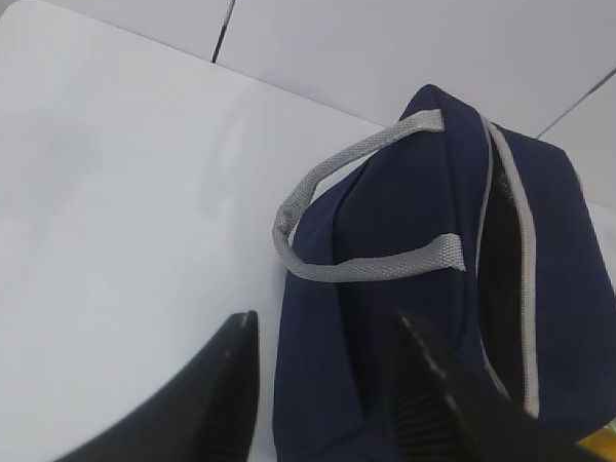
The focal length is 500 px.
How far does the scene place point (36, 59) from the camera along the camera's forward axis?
18.13 inches

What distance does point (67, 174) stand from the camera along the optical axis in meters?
0.414

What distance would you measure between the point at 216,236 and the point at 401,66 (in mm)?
279

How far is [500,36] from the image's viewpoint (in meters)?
0.504

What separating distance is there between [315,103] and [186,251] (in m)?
0.263

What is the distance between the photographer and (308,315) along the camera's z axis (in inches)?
14.21

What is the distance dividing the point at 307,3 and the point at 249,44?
0.080 meters

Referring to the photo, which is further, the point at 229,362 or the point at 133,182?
the point at 133,182

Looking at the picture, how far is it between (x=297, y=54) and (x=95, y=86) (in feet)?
0.673

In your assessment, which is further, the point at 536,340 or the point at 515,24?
the point at 515,24

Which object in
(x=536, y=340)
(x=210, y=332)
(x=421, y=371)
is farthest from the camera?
(x=210, y=332)

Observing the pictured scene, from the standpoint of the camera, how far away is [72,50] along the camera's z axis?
0.482 m

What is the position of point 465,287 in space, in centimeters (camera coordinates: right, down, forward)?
(7.7, 2.8, 24.6)

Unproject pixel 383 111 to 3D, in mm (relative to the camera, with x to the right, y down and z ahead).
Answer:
(91, -144, 604)

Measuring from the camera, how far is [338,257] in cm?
35.0

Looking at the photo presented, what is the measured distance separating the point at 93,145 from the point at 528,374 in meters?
0.376

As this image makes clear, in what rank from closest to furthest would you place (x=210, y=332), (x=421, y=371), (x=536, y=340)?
(x=421, y=371) < (x=536, y=340) < (x=210, y=332)

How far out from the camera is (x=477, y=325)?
9.63 inches

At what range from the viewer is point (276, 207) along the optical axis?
0.486 m

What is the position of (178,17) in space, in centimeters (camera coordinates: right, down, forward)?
(-13.1, -21.5, 51.0)

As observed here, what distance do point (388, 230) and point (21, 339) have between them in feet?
0.820

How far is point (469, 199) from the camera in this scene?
0.896ft
